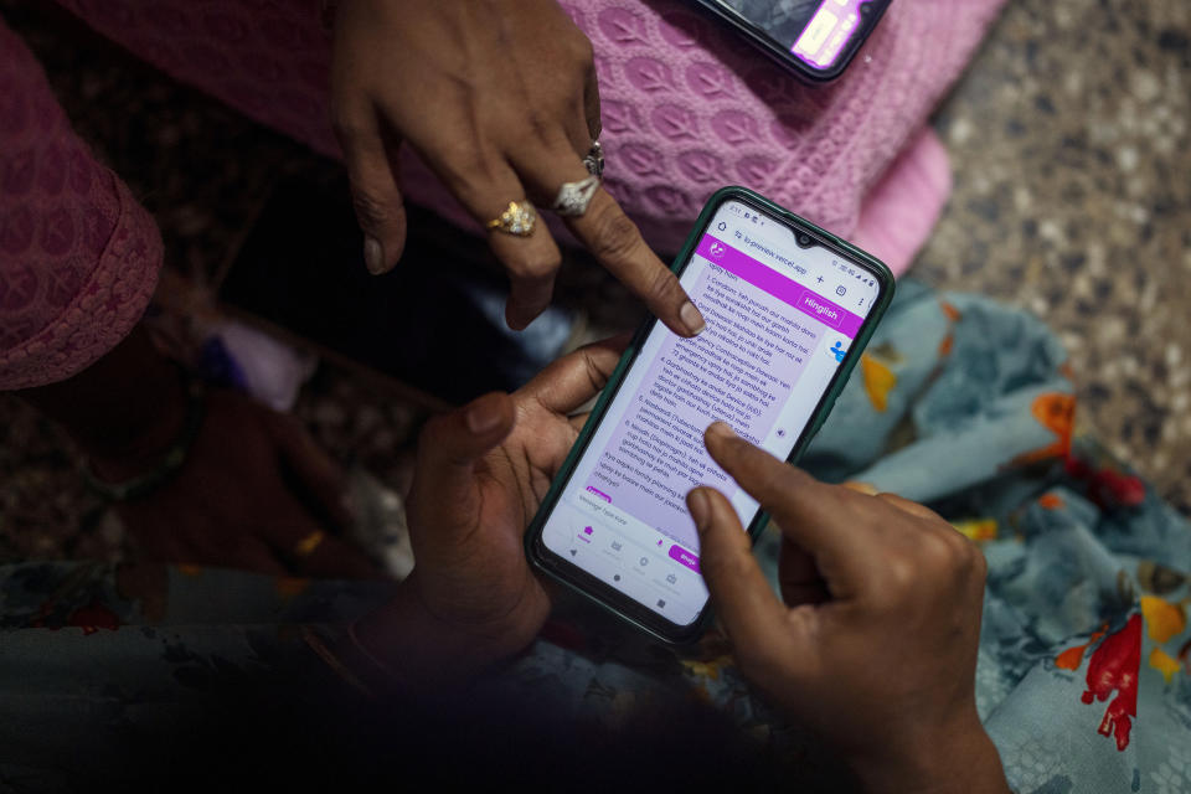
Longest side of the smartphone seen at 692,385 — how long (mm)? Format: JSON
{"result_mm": 144}
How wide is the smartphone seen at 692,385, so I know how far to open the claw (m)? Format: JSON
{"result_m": 0.066}
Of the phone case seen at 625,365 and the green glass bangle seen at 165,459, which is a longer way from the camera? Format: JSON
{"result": "green glass bangle"}
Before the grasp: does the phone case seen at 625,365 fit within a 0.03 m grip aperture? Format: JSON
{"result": false}
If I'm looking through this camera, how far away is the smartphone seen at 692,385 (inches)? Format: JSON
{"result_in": 12.2}
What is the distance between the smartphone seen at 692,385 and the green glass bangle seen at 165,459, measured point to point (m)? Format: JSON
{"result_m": 0.240}
